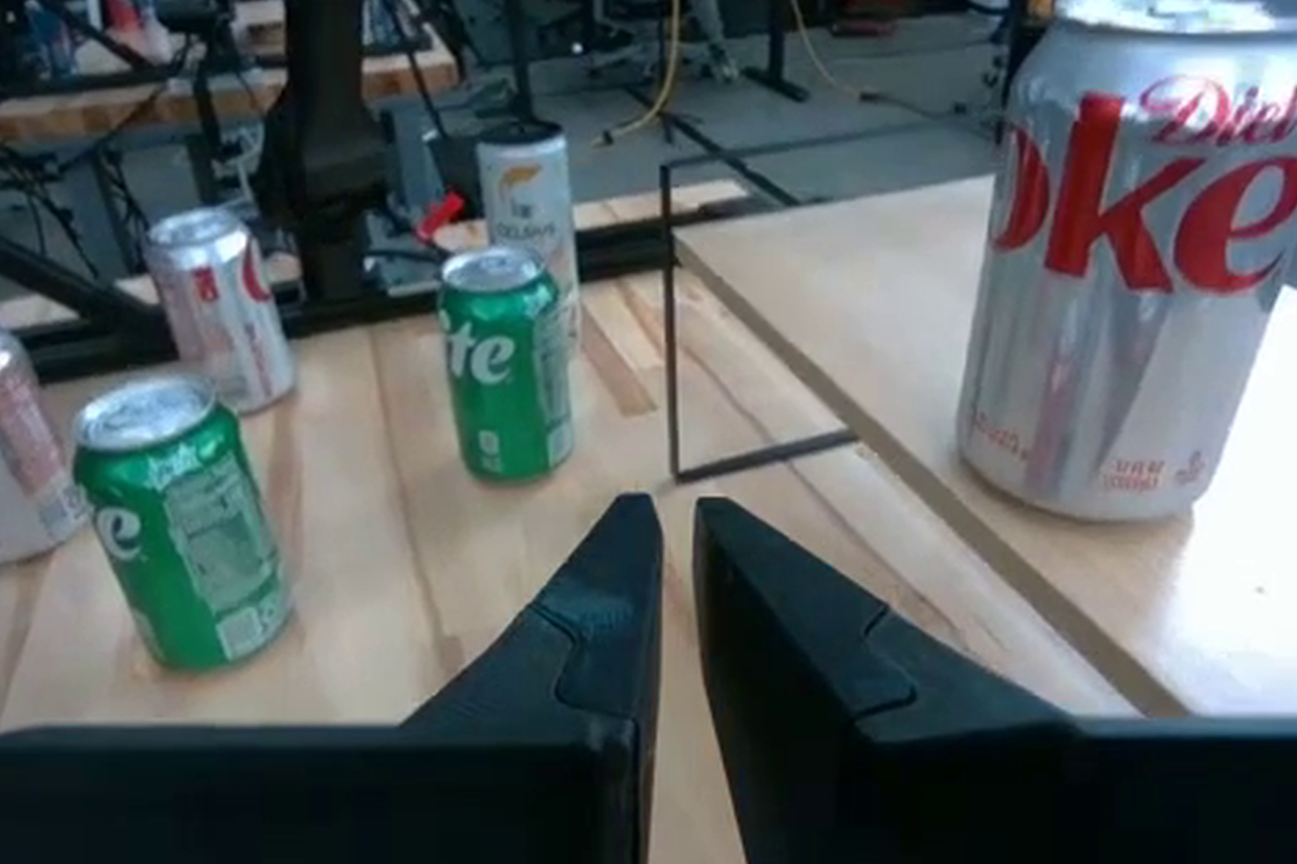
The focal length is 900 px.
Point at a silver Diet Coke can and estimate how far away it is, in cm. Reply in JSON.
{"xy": [205, 258], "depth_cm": 53.9}
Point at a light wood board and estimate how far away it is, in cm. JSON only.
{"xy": [1295, 600], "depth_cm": 20.8}
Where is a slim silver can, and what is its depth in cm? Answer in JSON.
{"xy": [522, 147], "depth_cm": 55.2}
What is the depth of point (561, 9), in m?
4.730
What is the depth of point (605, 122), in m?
4.080
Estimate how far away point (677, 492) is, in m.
0.496
